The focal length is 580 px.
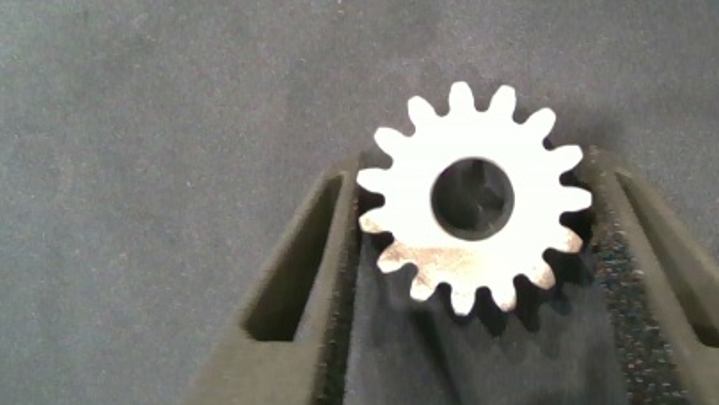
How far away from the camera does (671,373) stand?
72 millimetres

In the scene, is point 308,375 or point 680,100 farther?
point 680,100

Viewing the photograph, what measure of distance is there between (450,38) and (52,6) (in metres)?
0.095

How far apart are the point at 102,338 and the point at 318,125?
0.243 feet

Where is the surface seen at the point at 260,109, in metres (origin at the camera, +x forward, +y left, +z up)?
(0.137, 0.023, 0.022)

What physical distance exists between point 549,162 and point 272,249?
69 millimetres

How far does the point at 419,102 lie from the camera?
0.105 meters

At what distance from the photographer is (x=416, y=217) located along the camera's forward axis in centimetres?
10.4

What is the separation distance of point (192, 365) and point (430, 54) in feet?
0.304

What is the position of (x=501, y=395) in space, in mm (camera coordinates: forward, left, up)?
(133, -33, -45)

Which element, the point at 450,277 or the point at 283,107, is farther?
the point at 283,107

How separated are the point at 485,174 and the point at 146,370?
94 millimetres

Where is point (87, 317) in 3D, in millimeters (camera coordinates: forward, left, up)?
(147, 65, -28)

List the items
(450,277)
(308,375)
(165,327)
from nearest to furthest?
(308,375)
(450,277)
(165,327)

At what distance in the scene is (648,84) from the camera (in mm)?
123

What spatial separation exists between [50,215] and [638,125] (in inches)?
5.53

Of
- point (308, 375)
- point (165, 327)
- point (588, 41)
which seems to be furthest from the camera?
point (165, 327)

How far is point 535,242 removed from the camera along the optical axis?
101 mm

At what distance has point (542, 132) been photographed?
10.1cm

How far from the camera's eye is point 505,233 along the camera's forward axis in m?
0.101

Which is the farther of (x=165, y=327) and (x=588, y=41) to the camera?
(x=165, y=327)

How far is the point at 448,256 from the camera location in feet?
0.337

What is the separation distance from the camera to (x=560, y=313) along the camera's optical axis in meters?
0.130
